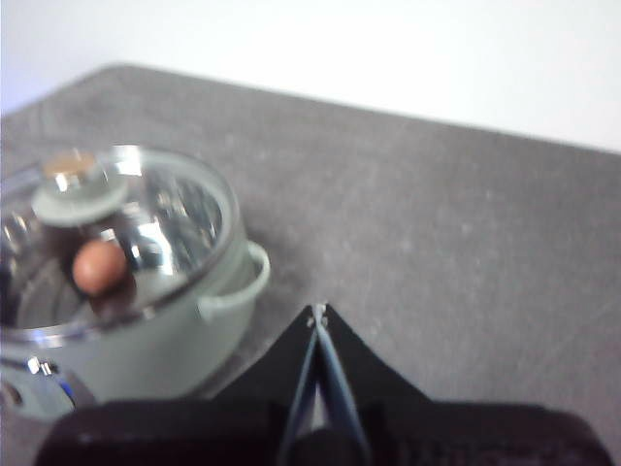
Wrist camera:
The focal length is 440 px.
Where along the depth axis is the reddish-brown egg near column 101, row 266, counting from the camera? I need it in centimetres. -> 40.3
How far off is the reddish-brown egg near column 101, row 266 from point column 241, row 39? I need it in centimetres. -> 59.4
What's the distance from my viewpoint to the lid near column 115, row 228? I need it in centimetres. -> 45.4
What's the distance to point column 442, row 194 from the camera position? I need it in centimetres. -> 61.1
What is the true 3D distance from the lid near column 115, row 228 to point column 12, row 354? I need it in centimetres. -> 19.0
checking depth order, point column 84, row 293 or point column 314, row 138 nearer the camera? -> point column 84, row 293
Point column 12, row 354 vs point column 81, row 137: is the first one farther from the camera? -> No
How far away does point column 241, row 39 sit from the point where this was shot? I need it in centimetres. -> 83.9
